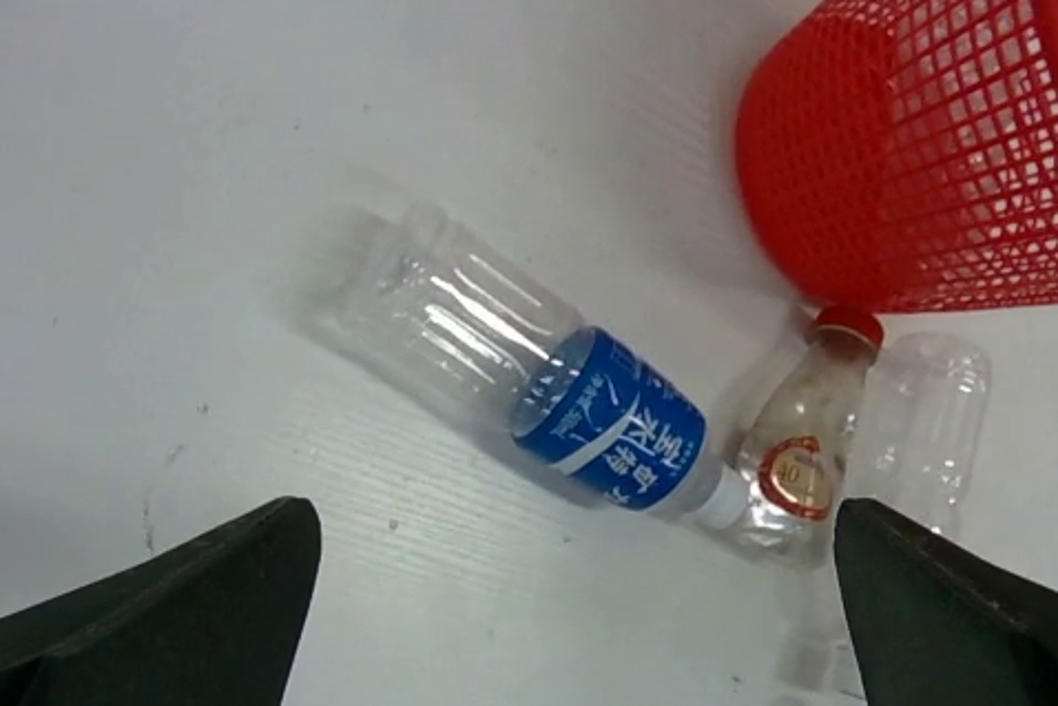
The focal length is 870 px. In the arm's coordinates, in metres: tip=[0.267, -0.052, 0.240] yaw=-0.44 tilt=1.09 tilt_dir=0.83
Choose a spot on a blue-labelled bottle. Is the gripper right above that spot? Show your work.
Blue-labelled bottle: pixel (457, 322)
Going straight down, the gripper lands at: (309, 526)
Error right in the image: about 0.061 m
Error up in the image: about 0.093 m
Image right, in the arm's axes = (cos(yaw), sin(yaw)) = (cos(-0.44), sin(-0.44)) = (0.905, -0.426)
Image up, in the arm's axes = (-sin(yaw), cos(yaw)) = (0.426, 0.905)
Move = error right * image right + error up * image up = 0.061 * (0.905, -0.426) + 0.093 * (0.426, 0.905) = (0.095, 0.058) m
Goal = tip + move = (0.267, -0.052) + (0.095, 0.058) = (0.362, 0.006) m
Length of the move = sqrt(0.095^2 + 0.058^2) = 0.111 m
Lined up (within 0.02 m)? 0.111 >= 0.02, so no
